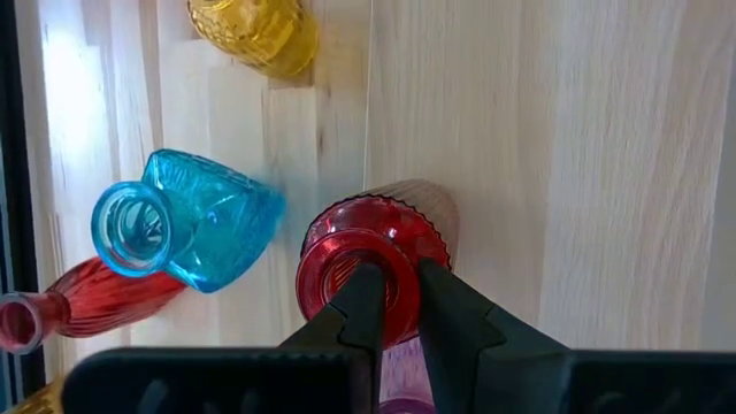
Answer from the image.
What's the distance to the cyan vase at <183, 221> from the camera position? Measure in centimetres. 18.5
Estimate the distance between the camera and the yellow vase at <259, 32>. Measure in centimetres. 22.0
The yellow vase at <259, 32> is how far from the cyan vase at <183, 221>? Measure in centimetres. 11.9
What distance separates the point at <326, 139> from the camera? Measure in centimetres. 28.5
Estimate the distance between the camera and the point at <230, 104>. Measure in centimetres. 29.8
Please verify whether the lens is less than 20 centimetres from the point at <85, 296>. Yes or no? no
